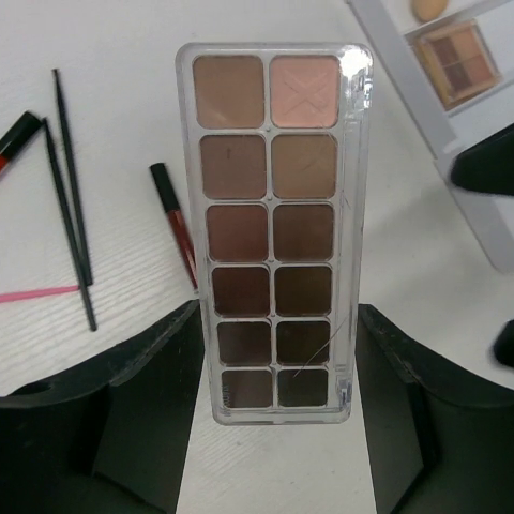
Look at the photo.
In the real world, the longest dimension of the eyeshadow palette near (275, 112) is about 12.3 cm.
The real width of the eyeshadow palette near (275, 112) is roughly 5.1 cm.
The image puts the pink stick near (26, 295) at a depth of 29.0 cm.
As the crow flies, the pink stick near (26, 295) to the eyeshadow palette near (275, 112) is 26.2 cm.
